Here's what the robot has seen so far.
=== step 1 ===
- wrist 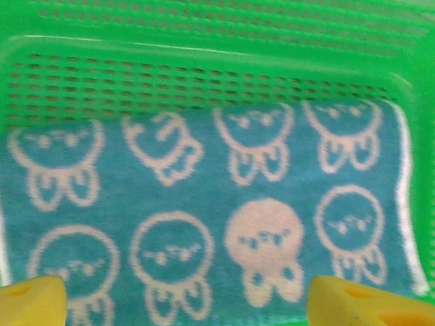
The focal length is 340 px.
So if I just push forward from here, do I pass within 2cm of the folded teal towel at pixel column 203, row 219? No
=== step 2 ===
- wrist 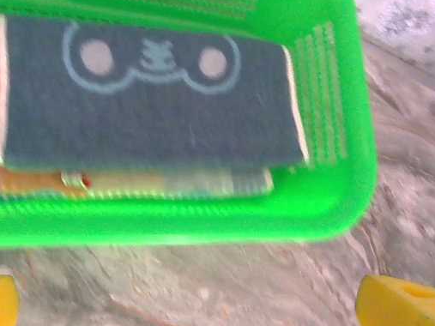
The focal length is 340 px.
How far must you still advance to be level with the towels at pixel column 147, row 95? 21cm
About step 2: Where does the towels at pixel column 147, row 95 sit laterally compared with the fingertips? 3cm to the left
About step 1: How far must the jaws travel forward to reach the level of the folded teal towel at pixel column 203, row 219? 10cm
